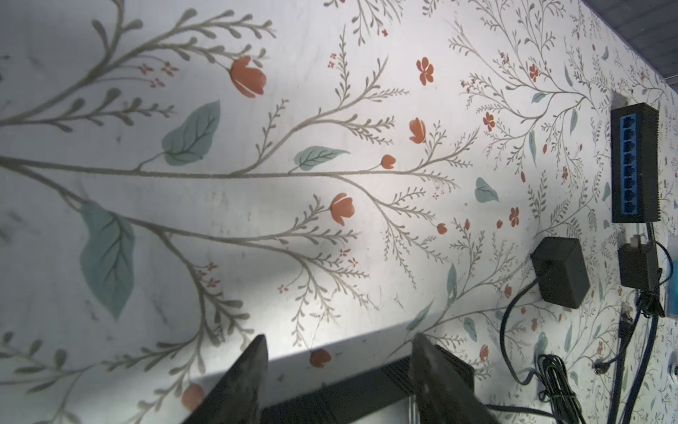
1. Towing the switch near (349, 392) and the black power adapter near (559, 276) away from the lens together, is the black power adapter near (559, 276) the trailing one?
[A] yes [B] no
B
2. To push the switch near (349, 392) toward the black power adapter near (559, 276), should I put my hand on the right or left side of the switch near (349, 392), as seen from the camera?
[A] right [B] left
B
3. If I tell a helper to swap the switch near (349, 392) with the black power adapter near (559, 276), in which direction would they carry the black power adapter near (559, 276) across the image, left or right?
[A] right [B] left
B
